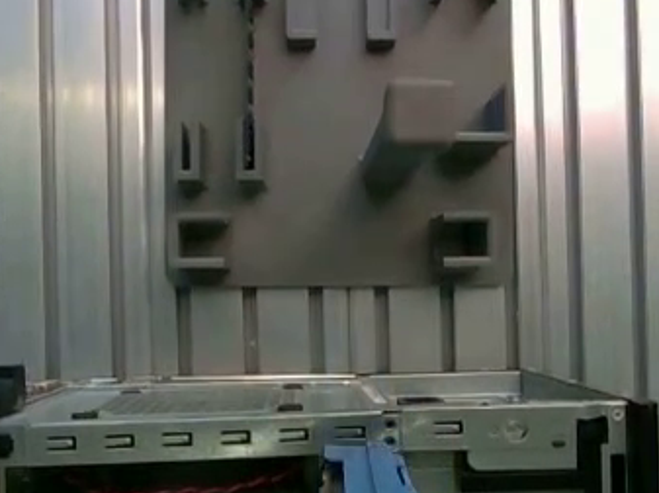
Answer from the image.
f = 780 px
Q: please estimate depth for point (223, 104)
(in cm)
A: Point (223, 104) sits about 46.6 centimetres away.
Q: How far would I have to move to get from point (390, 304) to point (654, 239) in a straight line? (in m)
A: It's about 0.168 metres.
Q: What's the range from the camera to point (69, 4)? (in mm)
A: About 475 millimetres from the camera.
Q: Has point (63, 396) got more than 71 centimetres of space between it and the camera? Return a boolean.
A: False
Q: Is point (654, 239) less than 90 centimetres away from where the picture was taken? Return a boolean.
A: True
